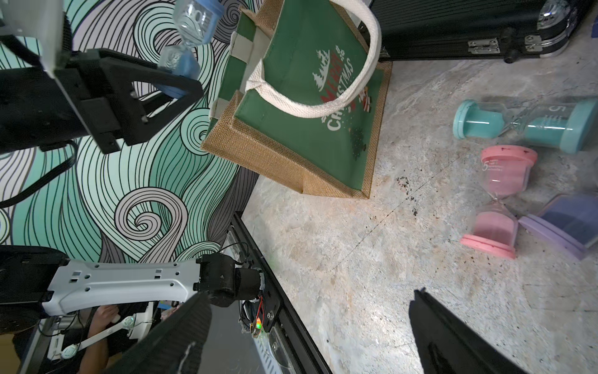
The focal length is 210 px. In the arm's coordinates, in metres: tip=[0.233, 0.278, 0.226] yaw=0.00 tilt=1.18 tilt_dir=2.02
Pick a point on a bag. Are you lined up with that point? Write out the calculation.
Bag: pixel (307, 107)
Where the gripper would land if it went straight down: (454, 311)
Offset right in the image ≈ -0.032 m
Offset up in the image ≈ 0.172 m
Image right, in the arm's axes = (cos(yaw), sin(yaw)) = (cos(0.00), sin(0.00)) = (1.000, 0.000)
Image up, in the arm's axes = (-sin(yaw), cos(yaw)) = (0.000, 1.000)
Move = offset right × image right + offset up × image up = -0.032 × (1.000, 0.000) + 0.172 × (0.000, 1.000) = (-0.032, 0.172) m
Target = tip + move = (0.233, 0.278) + (-0.032, 0.172) = (0.201, 0.450) m
Length of the move = √((-0.032)² + 0.172²) = 0.175 m
Lined up (within 0.02 m)? 0.175 ≥ 0.02, so no
